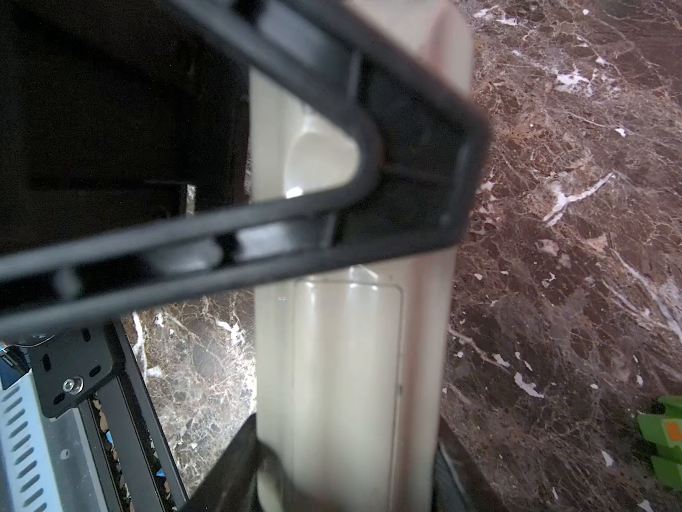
- depth of the spot at pixel column 619, row 370: 196 millimeters
- farther one between the spot at pixel column 64, row 407 and the spot at pixel column 513, row 71: the spot at pixel column 513, row 71
- the spot at pixel column 27, row 385 depth (from camera): 257 millimeters
- the spot at pixel column 35, row 495 distance from the spot at pixel column 513, row 71: 546 millimeters
- the spot at pixel column 35, row 495/the spot at pixel column 629, row 455 closer to camera: the spot at pixel column 629, row 455
- depth at the spot at pixel column 611, row 50: 277 millimeters
- dist the spot at pixel column 27, row 385 to the spot at pixel column 64, row 407: 55 millimeters
